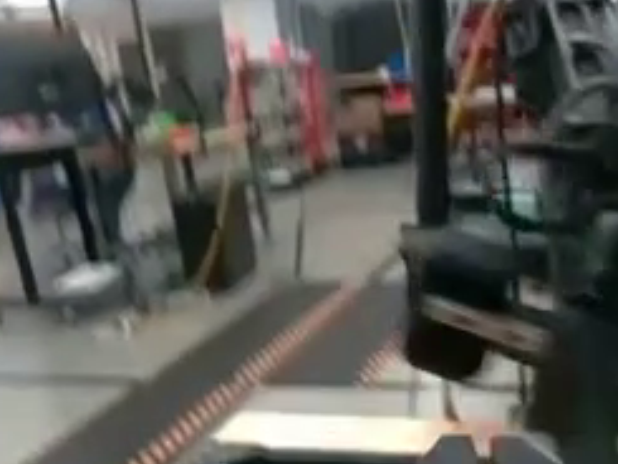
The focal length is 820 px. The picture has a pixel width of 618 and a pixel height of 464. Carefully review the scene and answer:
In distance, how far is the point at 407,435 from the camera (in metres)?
0.90

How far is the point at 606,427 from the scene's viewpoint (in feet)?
0.95

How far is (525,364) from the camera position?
1.039 ft

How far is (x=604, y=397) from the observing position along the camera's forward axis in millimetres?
292

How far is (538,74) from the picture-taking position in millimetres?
591
